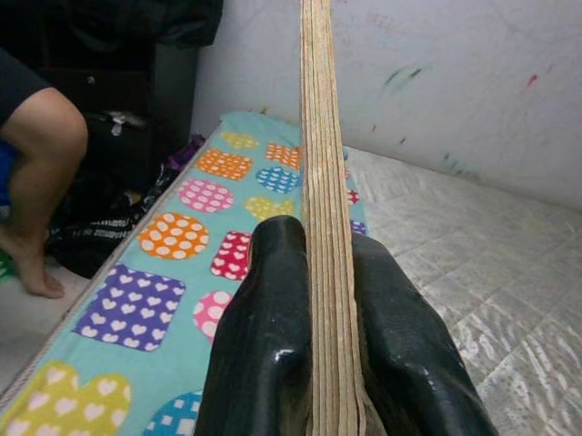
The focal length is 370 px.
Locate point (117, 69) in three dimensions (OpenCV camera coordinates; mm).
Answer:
(-464, -384, 963)

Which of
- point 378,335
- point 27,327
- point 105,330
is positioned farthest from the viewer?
point 27,327

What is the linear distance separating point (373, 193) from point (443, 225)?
213 millimetres

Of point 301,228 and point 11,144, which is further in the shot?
point 11,144

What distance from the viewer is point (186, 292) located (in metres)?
0.585

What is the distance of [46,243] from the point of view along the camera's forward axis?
1077 millimetres

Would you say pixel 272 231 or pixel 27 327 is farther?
pixel 27 327

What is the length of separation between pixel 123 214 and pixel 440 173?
110.2 cm

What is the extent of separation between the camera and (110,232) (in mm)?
1045

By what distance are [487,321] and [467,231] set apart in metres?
0.365

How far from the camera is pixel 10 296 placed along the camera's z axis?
0.953 metres

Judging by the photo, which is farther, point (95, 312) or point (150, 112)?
point (150, 112)

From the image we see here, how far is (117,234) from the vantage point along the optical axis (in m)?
1.041

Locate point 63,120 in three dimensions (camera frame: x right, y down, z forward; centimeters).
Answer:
(-46.7, -19.3, 74.0)

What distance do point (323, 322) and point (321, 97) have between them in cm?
6.6

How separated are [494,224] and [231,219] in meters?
0.812

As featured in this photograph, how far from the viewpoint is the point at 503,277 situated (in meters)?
0.873

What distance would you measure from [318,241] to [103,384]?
0.465m

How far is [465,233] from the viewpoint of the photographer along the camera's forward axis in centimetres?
101.7

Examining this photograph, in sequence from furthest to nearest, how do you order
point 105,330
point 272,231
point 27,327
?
point 27,327, point 105,330, point 272,231

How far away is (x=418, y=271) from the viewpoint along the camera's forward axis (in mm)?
804

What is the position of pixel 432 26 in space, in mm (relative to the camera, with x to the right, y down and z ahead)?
(443, -614, 1195)

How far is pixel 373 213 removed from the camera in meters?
0.971
